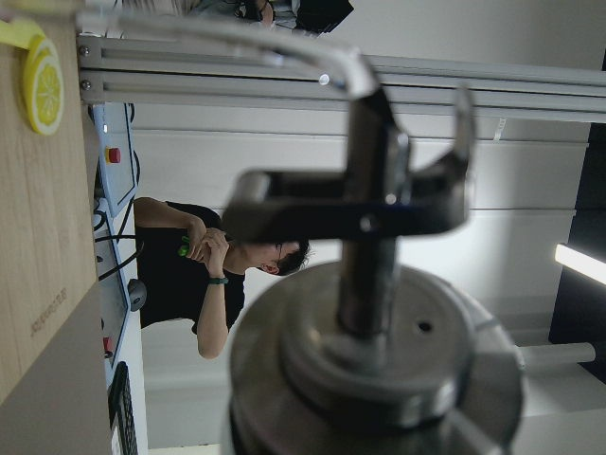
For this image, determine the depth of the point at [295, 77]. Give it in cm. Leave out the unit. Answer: 47.8
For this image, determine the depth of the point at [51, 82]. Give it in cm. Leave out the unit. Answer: 32.2
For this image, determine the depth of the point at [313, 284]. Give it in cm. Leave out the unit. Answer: 18.2
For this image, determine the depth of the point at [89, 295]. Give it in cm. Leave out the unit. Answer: 48.3
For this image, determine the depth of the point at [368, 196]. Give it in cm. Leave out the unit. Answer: 13.9
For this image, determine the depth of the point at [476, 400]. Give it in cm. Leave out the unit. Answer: 15.2
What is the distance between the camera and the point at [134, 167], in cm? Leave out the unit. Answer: 105.0
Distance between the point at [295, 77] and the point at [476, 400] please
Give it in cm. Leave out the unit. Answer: 40.1
